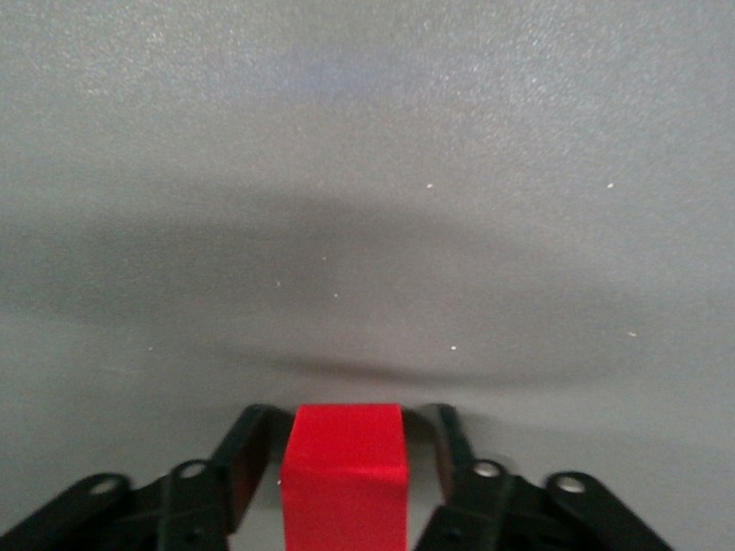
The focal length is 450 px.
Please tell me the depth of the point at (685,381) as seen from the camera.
I'd say 149mm.

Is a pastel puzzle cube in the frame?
No.

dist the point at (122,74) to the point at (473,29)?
~101mm

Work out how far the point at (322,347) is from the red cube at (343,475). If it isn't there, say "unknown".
About 42mm, straight-line.

